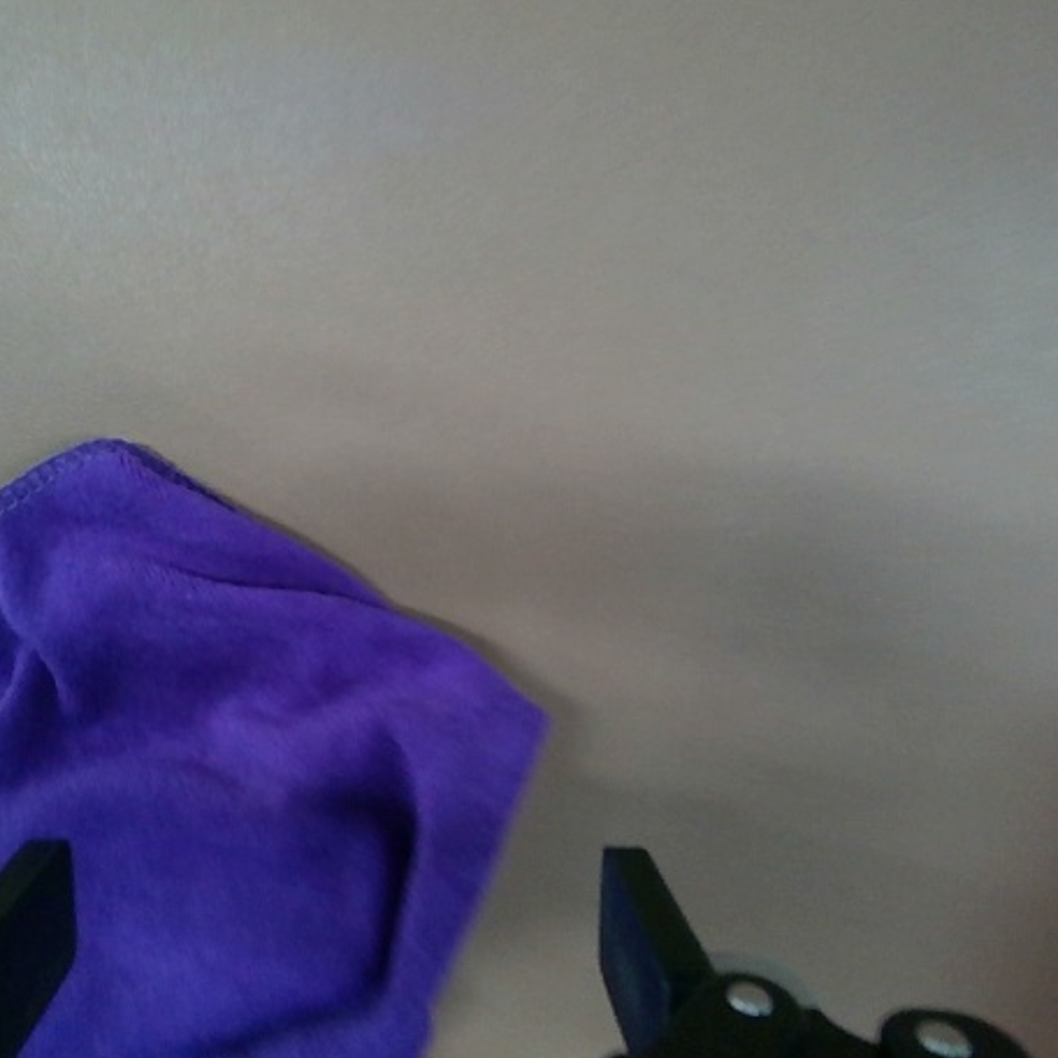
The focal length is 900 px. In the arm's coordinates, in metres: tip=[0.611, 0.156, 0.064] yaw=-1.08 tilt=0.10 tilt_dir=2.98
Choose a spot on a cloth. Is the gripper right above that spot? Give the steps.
Cloth: pixel (277, 766)
Going straight down, the gripper lands at: (365, 767)
Offset right in the picture ~ -0.022 m
Offset up in the picture ~ -0.002 m
Picture right, in the arm's axes = (cos(yaw), sin(yaw)) = (cos(-1.08), sin(-1.08)) = (0.471, -0.882)
Picture up, in the arm's axes = (-sin(yaw), cos(yaw)) = (0.882, 0.471)
Move = offset right * picture right + offset up * picture up = -0.022 * (0.471, -0.882) + (-0.002) * (0.882, 0.471) = (-0.012, 0.018) m
Goal = tip + move = (0.611, 0.156) + (-0.012, 0.018) = (0.599, 0.174) m
Distance to move = sqrt((-0.012)**2 + 0.018**2) = 0.022 m
Lined up (within 0.02 m)? 0.022 >= 0.02, so no
